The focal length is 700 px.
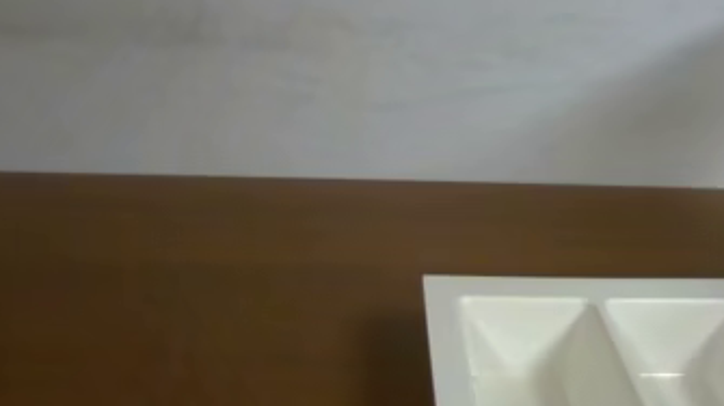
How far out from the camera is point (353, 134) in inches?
23.94

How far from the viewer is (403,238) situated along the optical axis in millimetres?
519

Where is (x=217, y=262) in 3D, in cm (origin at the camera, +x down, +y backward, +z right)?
(4.2, -48.7, -9.8)

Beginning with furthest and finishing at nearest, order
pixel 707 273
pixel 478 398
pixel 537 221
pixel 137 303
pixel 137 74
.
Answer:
pixel 137 74 > pixel 537 221 > pixel 707 273 > pixel 137 303 > pixel 478 398

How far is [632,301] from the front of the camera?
36.4cm

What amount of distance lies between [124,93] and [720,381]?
49.1cm

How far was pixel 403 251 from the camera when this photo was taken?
0.502m

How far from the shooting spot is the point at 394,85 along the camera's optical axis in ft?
1.937

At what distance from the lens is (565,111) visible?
1.947 feet

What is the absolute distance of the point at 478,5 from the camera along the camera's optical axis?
564 mm

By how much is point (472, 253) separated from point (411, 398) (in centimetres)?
16.4

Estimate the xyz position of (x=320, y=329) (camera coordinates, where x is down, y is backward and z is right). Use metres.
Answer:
(0.075, -0.415, -0.024)

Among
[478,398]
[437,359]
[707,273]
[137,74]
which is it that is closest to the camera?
[437,359]

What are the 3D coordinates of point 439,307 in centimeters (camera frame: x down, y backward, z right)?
(5.5, -36.4, 4.1)

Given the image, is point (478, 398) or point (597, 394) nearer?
point (597, 394)

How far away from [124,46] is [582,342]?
1.398 feet

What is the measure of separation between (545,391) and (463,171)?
0.928ft

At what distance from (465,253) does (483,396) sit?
0.501 feet

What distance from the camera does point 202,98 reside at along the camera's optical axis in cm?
59.9

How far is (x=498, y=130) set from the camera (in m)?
0.602

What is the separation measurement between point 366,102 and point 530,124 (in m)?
0.141

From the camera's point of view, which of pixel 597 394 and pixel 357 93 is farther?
pixel 357 93

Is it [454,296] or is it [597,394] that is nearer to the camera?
[597,394]
